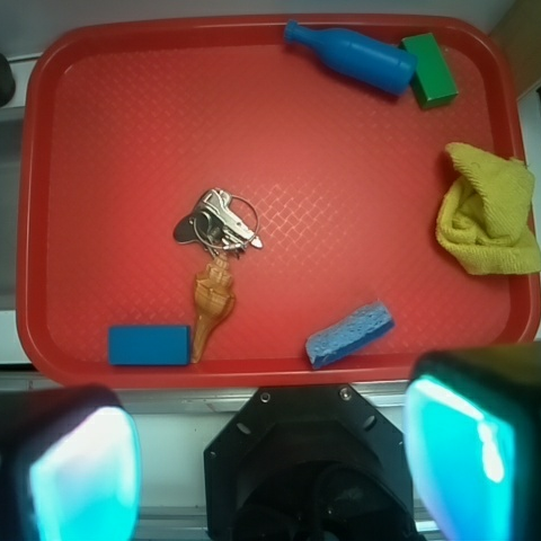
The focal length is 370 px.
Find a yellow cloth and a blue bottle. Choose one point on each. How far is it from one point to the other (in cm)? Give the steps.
Yellow cloth: at (481, 225), depth ≈ 29.4 cm
Blue bottle: at (358, 56), depth ≈ 29.8 cm
Offset across the image ≈ 17.1 cm
Depth offset = 29.8 - 29.4 = 0.4 cm
Distance = sqrt(offset across the image^2 + depth offset^2) = sqrt(17.1^2 + 0.4^2) = 17.1 cm
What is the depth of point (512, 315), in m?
0.30
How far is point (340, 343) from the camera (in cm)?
27.7
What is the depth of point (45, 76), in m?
0.31
